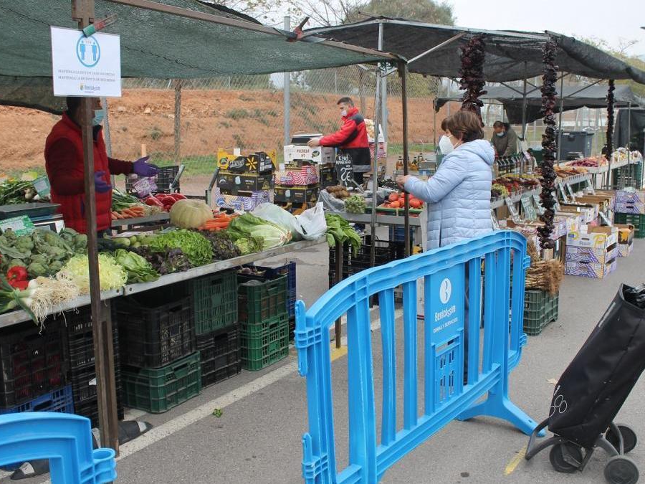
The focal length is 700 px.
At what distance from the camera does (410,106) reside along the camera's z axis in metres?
36.7

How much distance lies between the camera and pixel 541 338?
6.96 m

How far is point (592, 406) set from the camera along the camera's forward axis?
13.1 ft

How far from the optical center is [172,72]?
763cm

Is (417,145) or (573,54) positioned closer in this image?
(573,54)

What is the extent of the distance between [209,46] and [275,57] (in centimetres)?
71

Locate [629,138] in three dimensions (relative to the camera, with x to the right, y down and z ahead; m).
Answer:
(9.90, -3.35, 22.37)

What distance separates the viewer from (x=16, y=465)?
4203 millimetres

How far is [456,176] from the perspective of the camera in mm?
5446

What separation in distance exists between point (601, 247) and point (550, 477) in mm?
6018

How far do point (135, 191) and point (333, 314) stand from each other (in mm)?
7901

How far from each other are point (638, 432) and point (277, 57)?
4277mm

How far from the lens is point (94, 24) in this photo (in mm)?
3406

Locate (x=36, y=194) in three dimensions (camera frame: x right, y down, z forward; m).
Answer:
(-3.41, -0.56, 8.33)

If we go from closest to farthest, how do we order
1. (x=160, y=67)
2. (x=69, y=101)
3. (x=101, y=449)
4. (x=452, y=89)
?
(x=101, y=449)
(x=69, y=101)
(x=160, y=67)
(x=452, y=89)

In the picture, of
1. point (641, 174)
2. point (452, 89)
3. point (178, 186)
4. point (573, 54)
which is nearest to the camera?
point (573, 54)

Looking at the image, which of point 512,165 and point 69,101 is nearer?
point 69,101

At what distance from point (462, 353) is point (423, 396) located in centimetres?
148

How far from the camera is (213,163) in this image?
22.7 meters

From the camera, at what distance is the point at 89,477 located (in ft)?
6.57

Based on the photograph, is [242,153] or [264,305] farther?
[242,153]

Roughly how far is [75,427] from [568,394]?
3.04 metres

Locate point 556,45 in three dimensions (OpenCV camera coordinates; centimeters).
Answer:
(290, -243, 860)
